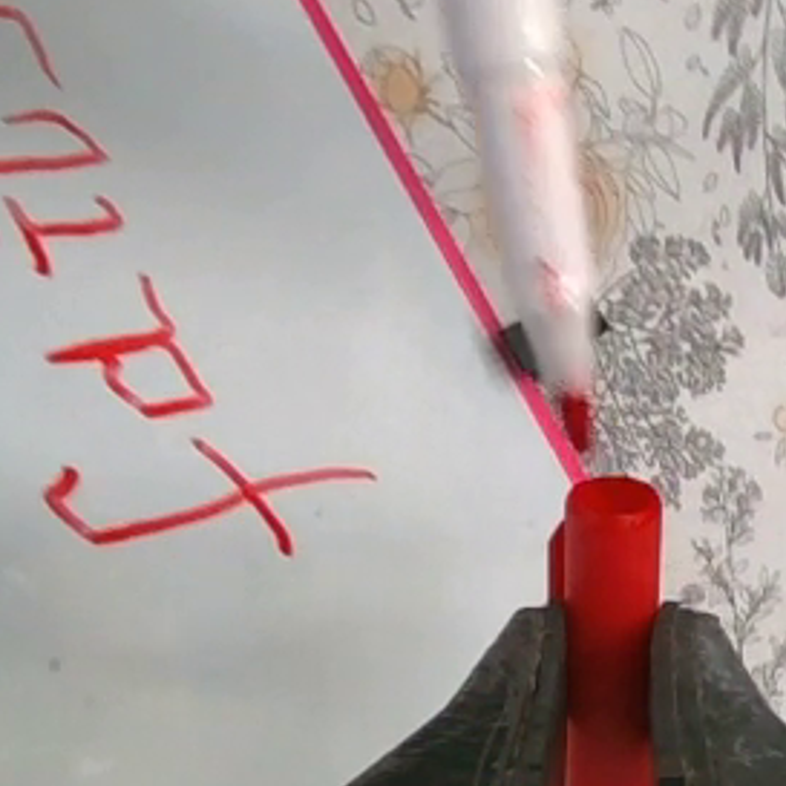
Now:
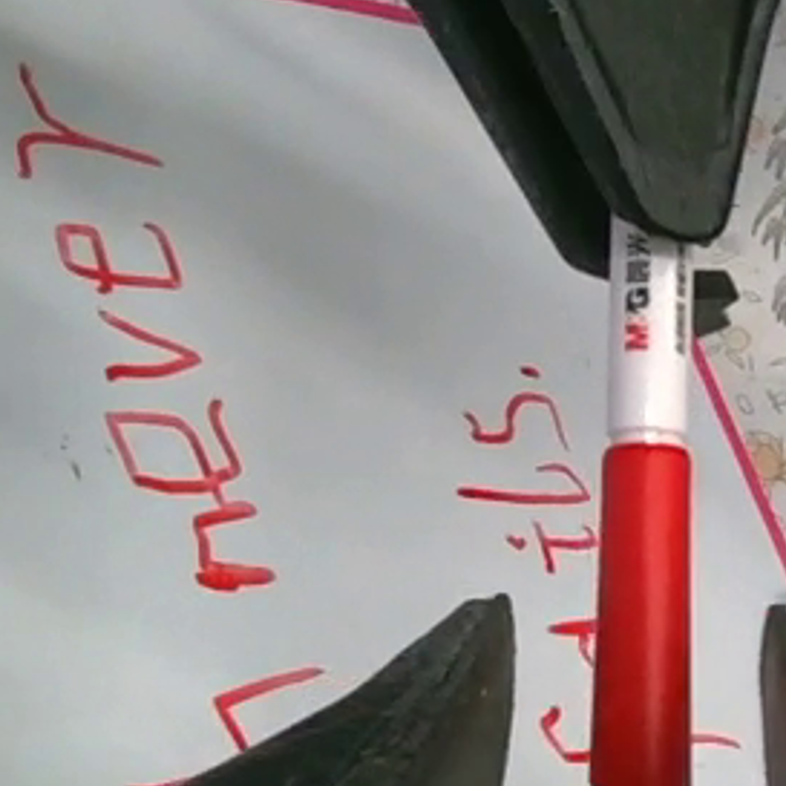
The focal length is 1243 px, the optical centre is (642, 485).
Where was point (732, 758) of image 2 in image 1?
[366, 496]
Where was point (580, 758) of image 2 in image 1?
[116, 538]
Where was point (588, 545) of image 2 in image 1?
[109, 228]
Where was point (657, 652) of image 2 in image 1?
moved
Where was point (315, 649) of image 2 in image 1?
out of view
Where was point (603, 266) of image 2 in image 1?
moved
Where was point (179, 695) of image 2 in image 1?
out of view
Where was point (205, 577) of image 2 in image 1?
out of view
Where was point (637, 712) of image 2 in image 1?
moved
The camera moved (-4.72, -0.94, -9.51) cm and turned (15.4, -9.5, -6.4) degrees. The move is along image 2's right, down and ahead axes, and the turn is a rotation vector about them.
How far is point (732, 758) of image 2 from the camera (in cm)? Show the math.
Match in image 1: (366, 496)
Lens distortion: small
With the camera's turn undone = (366, 496) rotated by (-15.4, 9.5, 6.4) degrees = (553, 815)
Shift in x = 553 - 732 = -179 px
Pixels from centre = 553 - 642 = -89 px
Depth = (focal length * move right - pixels from centre * move ahead) / shift = (1243 * (-4.72) - (-89) * (-9.51)) / (-179) = (-5866.96 - 846.39) / (-179) = -6713.35 / (-179) = 37.5 cm
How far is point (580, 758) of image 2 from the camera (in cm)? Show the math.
Match in image 1: (116, 538)
Lens distortion: small
With the camera's turn undone = (116, 538) rotated by (-15.4, 9.5, 6.4) degrees = (308, 824)
Shift in x = 308 - 580 = -272 px
Pixels from centre = 308 - 642 = -334 px
Depth = (focal length * move right - pixels from centre * move ahead) / shift = (1243 * (-4.72) - (-334) * (-9.51)) / (-272) = (-5866.96 - 3176.34) / (-272) = -9043.3 / (-272) = 33.2 cm
